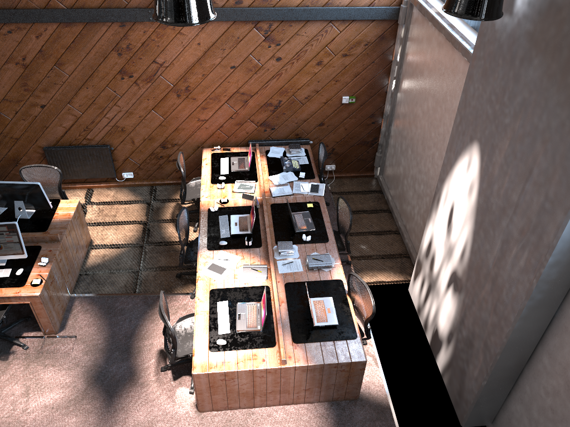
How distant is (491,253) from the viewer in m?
4.31

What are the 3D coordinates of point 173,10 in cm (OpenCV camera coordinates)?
(-75, -137, 334)

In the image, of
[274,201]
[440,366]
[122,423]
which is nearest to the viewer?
[122,423]

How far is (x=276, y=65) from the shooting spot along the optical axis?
7304mm

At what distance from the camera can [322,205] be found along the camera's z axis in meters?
6.87

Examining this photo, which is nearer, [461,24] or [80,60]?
[461,24]

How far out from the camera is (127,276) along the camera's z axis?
22.2 ft

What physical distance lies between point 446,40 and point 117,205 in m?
5.41

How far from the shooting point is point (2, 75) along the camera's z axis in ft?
22.9

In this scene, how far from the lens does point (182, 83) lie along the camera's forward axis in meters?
7.33

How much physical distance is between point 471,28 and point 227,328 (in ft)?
14.0

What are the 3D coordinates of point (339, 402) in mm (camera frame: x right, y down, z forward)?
(599, 2070, 5390)

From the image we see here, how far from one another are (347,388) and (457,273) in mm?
1684

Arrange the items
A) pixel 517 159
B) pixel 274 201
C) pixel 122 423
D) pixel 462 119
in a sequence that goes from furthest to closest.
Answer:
1. pixel 274 201
2. pixel 122 423
3. pixel 462 119
4. pixel 517 159

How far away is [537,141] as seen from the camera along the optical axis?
3.58 meters

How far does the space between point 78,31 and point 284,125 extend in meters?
3.25

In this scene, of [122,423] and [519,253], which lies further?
[122,423]

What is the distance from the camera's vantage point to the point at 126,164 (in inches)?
320

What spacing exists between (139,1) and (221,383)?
497 centimetres

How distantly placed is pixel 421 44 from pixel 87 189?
5.69 meters

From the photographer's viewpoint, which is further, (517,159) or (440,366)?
(440,366)

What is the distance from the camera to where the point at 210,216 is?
21.7ft

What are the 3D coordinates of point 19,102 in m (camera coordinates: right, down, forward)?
(-3.90, -1.64, 7.26)
